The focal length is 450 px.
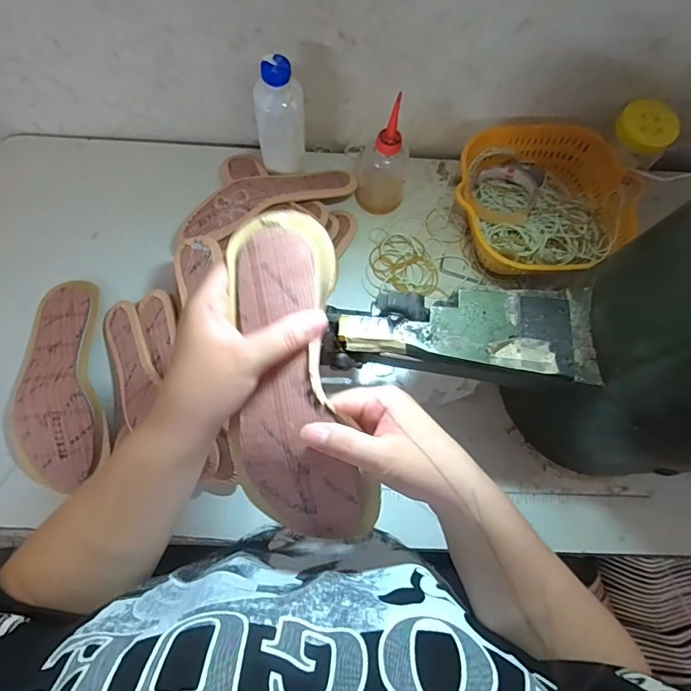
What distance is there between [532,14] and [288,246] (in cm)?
39.2

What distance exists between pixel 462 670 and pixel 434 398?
0.348m

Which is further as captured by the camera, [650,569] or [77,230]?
[650,569]

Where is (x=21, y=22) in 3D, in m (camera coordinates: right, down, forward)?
(-0.346, -0.344, 0.480)

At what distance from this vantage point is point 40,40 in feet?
1.623

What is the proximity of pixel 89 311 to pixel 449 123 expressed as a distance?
20.39 inches

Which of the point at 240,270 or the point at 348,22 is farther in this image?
the point at 348,22

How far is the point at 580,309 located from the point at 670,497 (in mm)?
300

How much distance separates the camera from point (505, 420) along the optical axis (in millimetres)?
548

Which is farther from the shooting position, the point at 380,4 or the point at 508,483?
the point at 508,483

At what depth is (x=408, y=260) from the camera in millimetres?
598

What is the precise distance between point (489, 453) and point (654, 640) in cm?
74.4

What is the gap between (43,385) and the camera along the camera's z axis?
51.0 centimetres

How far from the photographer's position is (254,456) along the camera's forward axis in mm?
321

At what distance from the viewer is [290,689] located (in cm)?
22.2

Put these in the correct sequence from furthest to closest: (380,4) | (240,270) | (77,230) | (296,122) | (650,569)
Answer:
(650,569)
(77,230)
(296,122)
(380,4)
(240,270)

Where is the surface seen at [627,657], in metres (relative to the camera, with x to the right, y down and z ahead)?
(0.205, 0.228, 0.328)

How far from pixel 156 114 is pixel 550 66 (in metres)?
0.497

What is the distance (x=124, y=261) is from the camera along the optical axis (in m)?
0.598

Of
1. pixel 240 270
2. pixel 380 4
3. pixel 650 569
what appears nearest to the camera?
pixel 240 270

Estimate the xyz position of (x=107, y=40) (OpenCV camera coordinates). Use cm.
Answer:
(-26.1, -33.4, 49.2)

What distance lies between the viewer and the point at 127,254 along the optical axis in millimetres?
600

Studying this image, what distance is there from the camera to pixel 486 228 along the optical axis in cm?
55.2
